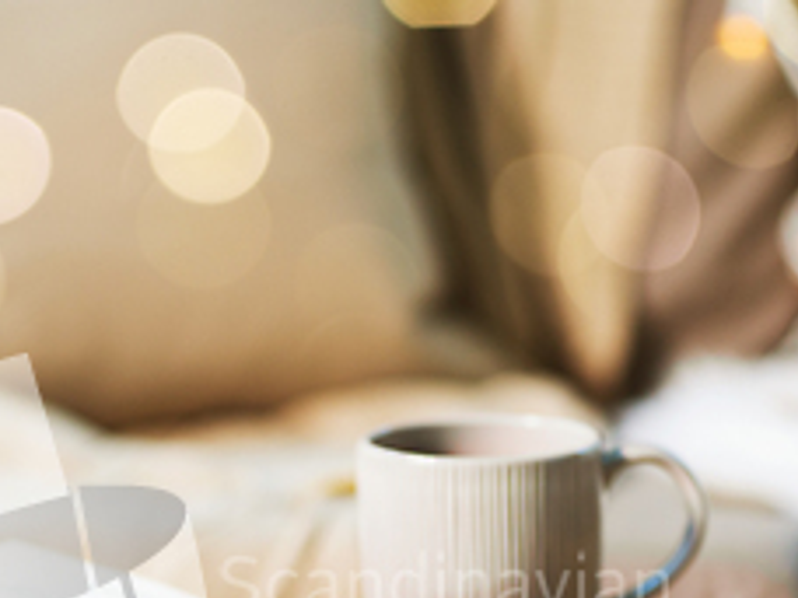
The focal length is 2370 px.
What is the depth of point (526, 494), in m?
0.818
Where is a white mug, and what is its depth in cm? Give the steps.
Pixel: (502, 522)
Endpoints: (362, 519), (705, 526)
Span in pixels = √((705 − 362)² + (526 − 519)²) = 343 px
True span ≈ 12.0 cm
Distance = focal length × true span / span in pixels = 2370 × 12.0 / 343 = 82.9 cm
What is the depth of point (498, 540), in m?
0.825
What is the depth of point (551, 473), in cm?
82.0
